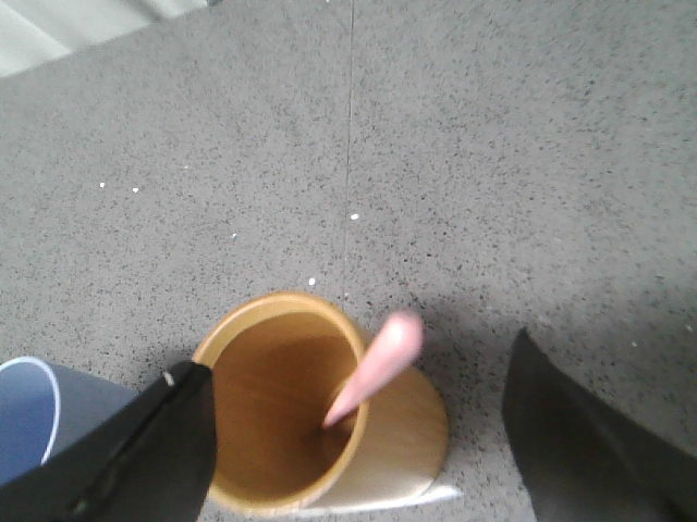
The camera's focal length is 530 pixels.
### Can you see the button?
Nope

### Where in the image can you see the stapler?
Not visible

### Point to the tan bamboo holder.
(x=294, y=408)

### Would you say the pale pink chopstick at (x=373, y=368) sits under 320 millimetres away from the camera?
Yep

